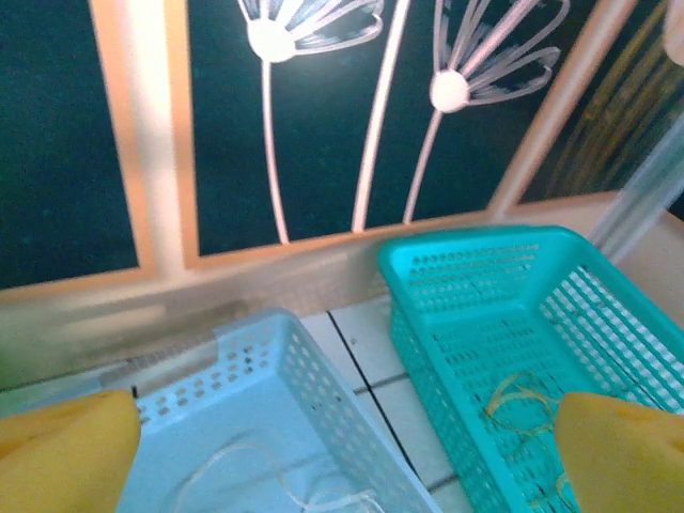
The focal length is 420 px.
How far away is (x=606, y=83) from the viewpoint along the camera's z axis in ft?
1.307

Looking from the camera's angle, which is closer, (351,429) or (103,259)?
(103,259)

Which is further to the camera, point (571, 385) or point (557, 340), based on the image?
point (557, 340)

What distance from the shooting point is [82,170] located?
0.813ft

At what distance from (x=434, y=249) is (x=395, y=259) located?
45 millimetres

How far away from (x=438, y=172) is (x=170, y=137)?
0.233 metres

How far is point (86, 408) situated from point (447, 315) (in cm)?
43.4

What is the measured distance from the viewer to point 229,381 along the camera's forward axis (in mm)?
358

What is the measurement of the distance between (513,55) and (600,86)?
13.3 cm

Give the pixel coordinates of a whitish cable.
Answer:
(279,475)

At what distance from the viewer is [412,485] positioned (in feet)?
0.890

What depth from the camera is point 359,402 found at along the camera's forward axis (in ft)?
0.999

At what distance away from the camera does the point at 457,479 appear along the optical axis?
14.14 inches

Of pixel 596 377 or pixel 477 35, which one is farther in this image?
pixel 596 377

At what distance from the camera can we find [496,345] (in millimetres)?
469

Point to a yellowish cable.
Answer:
(518,399)

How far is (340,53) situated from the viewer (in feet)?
0.871

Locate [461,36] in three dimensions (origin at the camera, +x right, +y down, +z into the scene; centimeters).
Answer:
(8.5, -15.6, 29.4)

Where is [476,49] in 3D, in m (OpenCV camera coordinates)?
(0.100, -0.153, 0.307)
